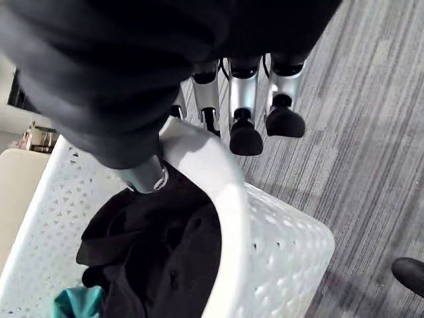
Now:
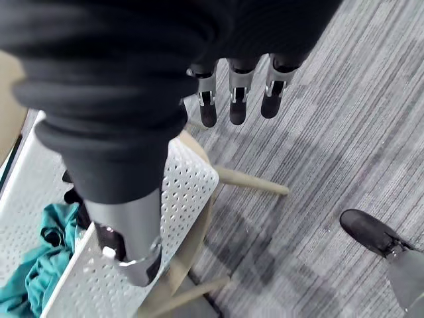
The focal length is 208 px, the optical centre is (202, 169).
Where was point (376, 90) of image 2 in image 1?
[397, 128]
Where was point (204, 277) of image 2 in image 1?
out of view
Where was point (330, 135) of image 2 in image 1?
[359, 179]
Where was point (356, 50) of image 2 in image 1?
[366, 92]
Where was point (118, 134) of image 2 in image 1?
on the gripper
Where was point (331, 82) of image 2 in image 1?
[347, 126]
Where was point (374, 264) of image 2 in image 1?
out of view
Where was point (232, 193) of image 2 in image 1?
hidden
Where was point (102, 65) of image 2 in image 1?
on the gripper
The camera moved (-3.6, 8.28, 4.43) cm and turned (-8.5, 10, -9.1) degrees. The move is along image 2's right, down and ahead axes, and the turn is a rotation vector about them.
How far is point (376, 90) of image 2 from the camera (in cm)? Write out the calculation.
In image 1: (397, 128)
Lens distortion: small
With the camera's turn undone = (397, 128) rotated by (8.5, -10, 9.1) degrees = (348, 129)
Parallax in y = 129 − 90 = 39 px
Pixels from centre = 129 − 169 = -40 px
Depth = (focal length × move down − pixels from centre × move ahead) ÷ parallax = (208 × 8.28 − (-40) × 4.43) ÷ 39 = (1722.24 − (-177.2)) ÷ 39 = 1899.44 ÷ 39 = 48.7 cm
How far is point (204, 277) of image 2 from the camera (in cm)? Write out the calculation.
In image 1: out of view, so can't triangulate
Depth ≈ 65.7 cm
